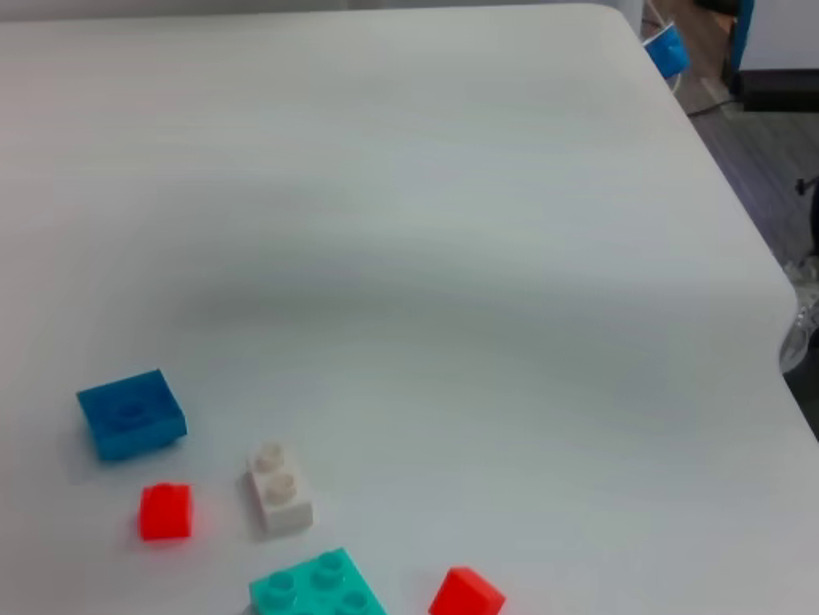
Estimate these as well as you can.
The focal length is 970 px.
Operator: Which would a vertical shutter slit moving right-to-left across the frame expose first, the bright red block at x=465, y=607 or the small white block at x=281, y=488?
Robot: The bright red block.
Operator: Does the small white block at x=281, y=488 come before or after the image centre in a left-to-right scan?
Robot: Before.
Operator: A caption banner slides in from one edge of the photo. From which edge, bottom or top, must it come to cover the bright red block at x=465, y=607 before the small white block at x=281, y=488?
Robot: Bottom.
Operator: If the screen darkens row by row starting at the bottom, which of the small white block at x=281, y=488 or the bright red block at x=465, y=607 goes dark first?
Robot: The bright red block.
